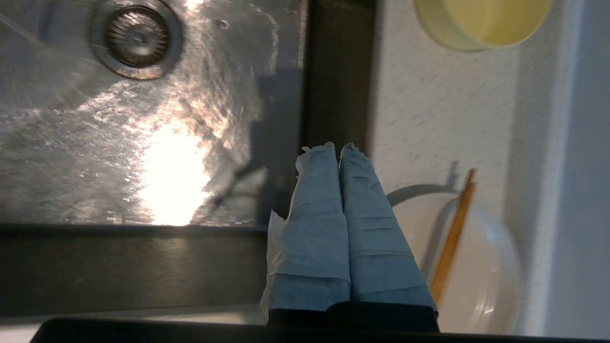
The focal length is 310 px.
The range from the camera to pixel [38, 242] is 38.3 cm.
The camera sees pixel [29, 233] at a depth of 40.3 cm.
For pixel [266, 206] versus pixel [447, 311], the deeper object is pixel [266, 206].
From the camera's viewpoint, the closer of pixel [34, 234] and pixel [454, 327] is pixel [454, 327].
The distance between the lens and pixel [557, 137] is 30.0 cm.
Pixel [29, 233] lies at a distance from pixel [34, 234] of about 0.6 cm.
